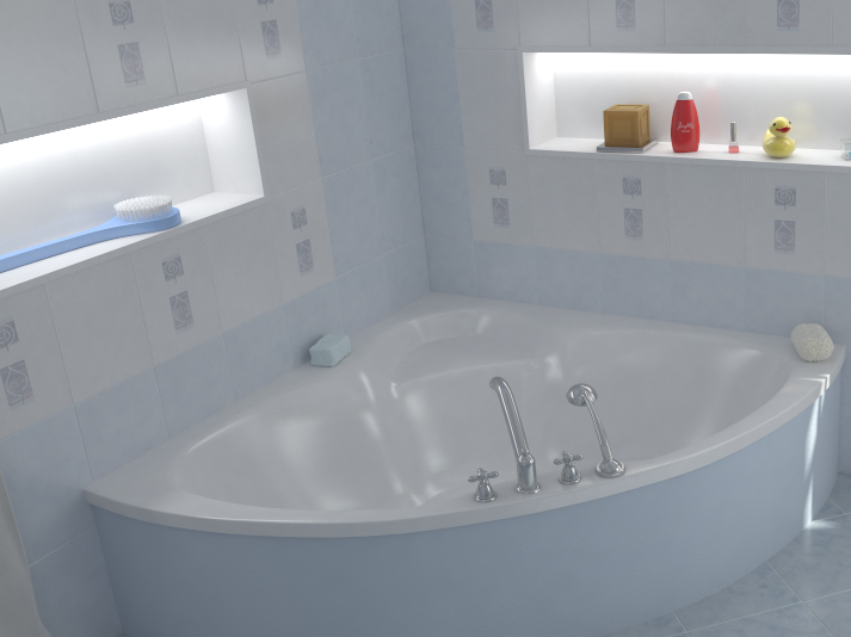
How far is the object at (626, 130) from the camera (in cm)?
345.3
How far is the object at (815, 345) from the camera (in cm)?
319.8
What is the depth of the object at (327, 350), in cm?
337.5
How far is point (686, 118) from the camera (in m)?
3.313
